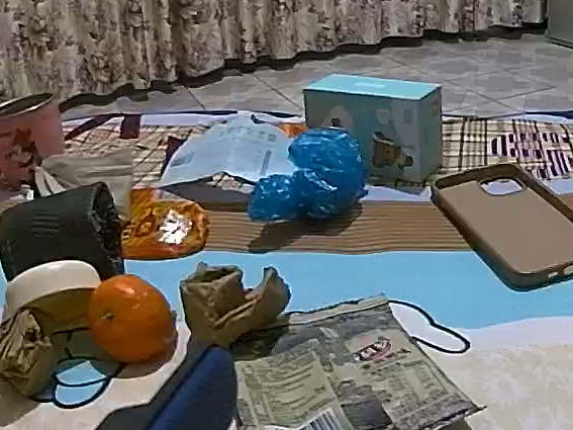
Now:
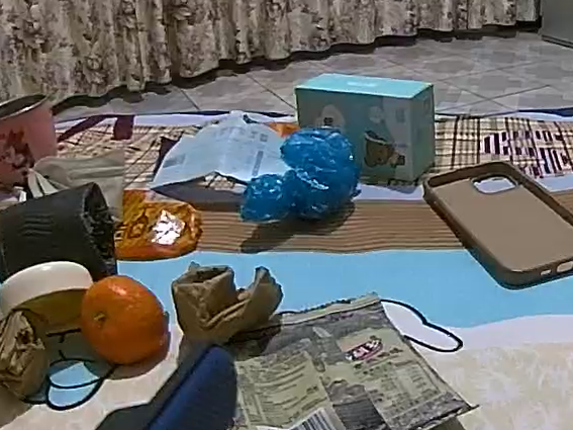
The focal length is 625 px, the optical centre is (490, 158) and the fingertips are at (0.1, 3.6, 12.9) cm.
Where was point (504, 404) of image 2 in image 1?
[512, 405]
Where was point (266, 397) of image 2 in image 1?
[273, 396]
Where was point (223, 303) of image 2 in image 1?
[231, 302]
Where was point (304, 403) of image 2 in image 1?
[312, 403]
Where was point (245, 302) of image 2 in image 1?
[253, 301]
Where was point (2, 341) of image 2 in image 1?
[9, 339]
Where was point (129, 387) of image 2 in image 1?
[135, 386]
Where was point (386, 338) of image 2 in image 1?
[394, 339]
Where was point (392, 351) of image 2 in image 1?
[400, 352]
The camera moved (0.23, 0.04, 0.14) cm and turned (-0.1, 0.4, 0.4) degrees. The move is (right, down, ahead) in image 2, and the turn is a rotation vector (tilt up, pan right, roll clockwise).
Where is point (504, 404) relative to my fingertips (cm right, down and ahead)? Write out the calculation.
In image 1: (512, 405)
Lens distortion: too large to triangulate
Depth by eye ≈ 27.0 cm
Right of the camera ≈ 0.7 cm
Down from the camera ≈ 11.2 cm
Offset = (right, down, depth) - fingertips = (0.7, 11.2, 27.0) - (0.1, 3.6, 12.9) = (0.6, 7.6, 14.1) cm
Between the fingers? no
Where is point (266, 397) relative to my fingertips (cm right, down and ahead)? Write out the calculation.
In image 1: (273, 396)
Lens distortion: too large to triangulate
Depth by eye ≈ 25.4 cm
Right of the camera ≈ -10.1 cm
Down from the camera ≈ 10.8 cm
Offset = (right, down, depth) - fingertips = (-10.1, 10.8, 25.4) - (0.1, 3.6, 12.9) = (-10.2, 7.2, 12.5) cm
Between the fingers? no
